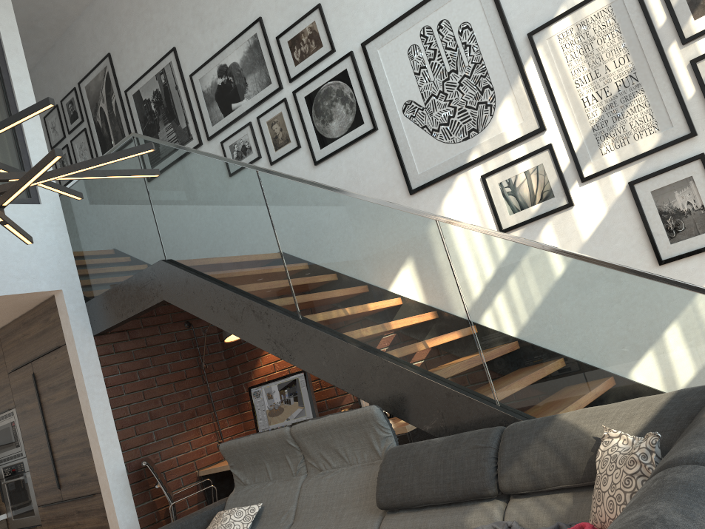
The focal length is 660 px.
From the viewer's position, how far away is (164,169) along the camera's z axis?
4.48 m

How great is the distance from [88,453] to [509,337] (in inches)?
138

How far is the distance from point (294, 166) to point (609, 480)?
3725mm

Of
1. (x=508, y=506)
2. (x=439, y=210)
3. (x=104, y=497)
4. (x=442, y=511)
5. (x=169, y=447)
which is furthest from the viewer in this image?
(x=169, y=447)

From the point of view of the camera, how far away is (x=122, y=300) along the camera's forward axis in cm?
481

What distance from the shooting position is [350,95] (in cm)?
490

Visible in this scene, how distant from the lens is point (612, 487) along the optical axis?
214 cm

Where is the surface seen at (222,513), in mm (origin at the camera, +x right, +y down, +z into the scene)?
(-737, 1410, 3704)

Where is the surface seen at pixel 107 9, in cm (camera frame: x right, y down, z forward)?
(-251, -261, 671)

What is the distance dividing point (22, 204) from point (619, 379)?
4.38m

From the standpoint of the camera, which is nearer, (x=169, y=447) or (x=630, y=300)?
(x=630, y=300)

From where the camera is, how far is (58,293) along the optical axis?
505cm

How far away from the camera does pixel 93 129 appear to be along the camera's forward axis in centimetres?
699

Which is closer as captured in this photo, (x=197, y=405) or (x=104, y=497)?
(x=104, y=497)

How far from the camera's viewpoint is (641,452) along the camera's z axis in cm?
205

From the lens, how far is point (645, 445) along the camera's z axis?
2051 mm

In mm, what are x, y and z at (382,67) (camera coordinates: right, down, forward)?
(217, -1410, 4706)

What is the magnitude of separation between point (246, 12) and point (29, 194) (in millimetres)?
2307

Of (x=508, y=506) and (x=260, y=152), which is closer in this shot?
(x=508, y=506)

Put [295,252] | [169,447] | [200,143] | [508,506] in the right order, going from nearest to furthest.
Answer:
[508,506] < [295,252] < [169,447] < [200,143]

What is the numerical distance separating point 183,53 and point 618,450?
17.1ft

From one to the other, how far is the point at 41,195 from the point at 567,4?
4.04 m

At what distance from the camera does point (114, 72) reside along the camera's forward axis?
669 centimetres
